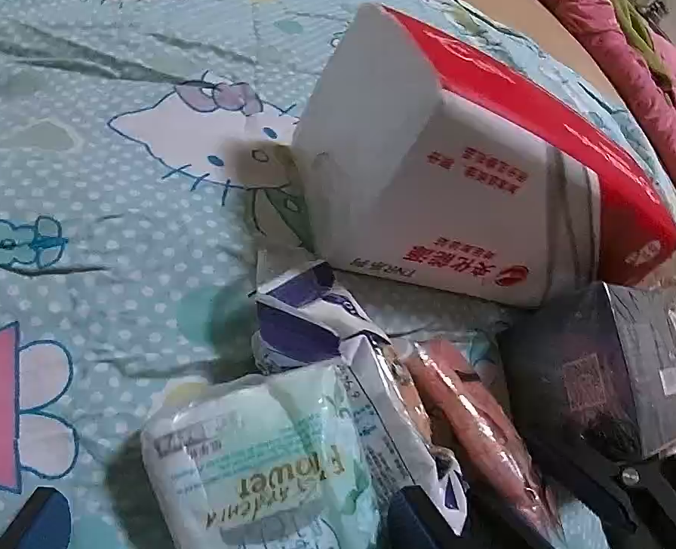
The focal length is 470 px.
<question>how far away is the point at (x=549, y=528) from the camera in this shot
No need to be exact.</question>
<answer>Close to 0.14 m.</answer>
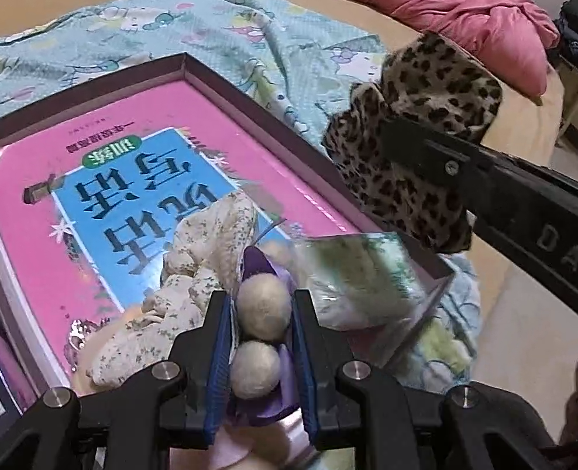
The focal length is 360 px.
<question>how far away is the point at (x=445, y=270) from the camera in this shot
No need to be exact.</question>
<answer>Close to 0.22 m.</answer>
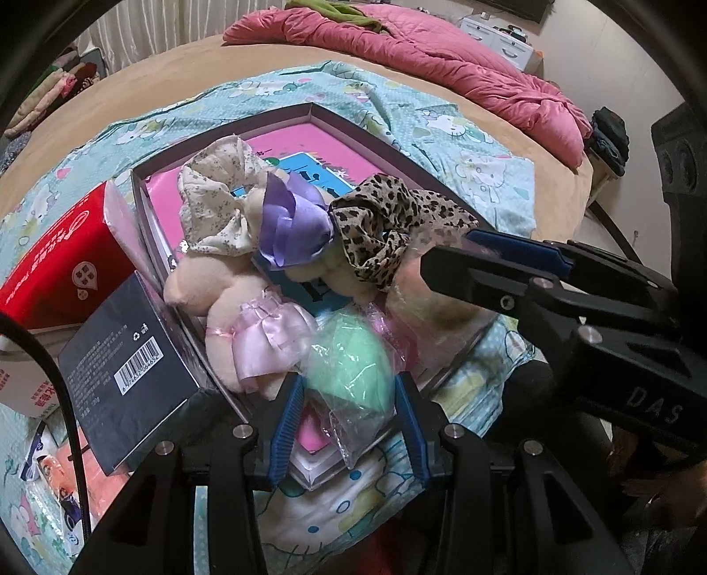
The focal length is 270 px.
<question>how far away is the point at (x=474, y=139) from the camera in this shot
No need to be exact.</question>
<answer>Close to 0.33 m.</answer>
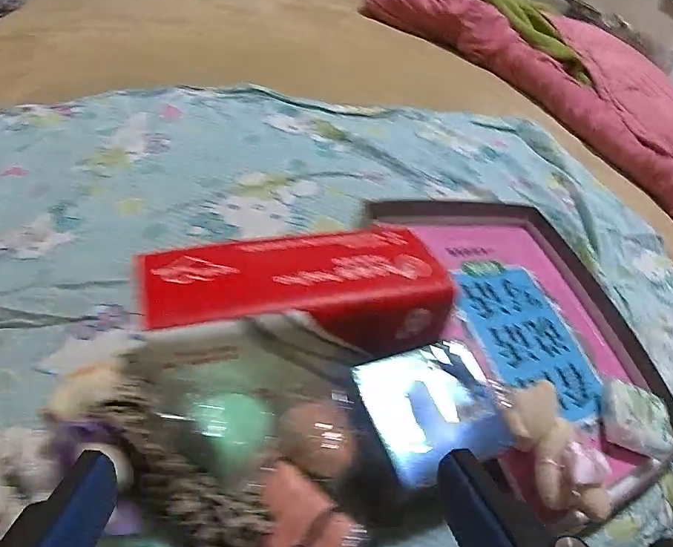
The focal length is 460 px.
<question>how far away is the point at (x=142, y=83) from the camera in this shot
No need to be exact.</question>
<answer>Close to 0.57 m.</answer>
